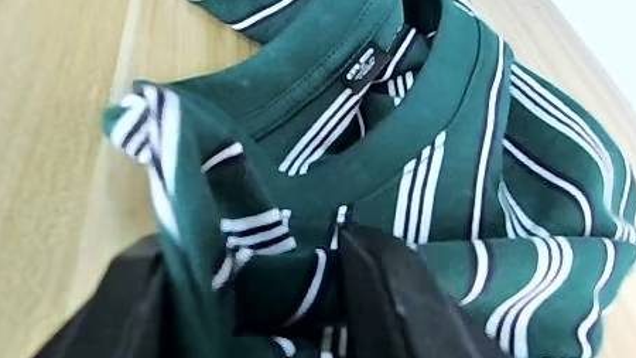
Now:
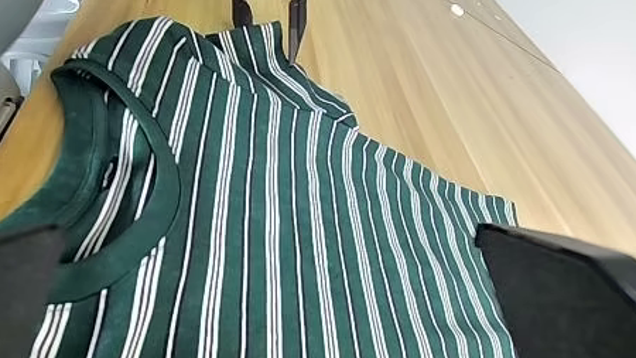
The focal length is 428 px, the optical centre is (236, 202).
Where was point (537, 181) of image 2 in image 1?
hidden
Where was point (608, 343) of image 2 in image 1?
on the gripper
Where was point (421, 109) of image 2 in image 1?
hidden
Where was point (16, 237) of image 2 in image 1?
on the gripper
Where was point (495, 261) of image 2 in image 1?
on the gripper
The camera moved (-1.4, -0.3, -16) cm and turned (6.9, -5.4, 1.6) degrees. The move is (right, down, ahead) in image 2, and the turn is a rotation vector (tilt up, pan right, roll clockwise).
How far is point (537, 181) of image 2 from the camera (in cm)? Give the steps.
Match in image 1: hidden, so can't triangulate
Estimated depth ≈ 54.6 cm
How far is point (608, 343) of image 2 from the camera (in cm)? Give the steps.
Match in image 1: it moves with the camera, so can't triangulate
Estimated depth ≈ 6.2 cm
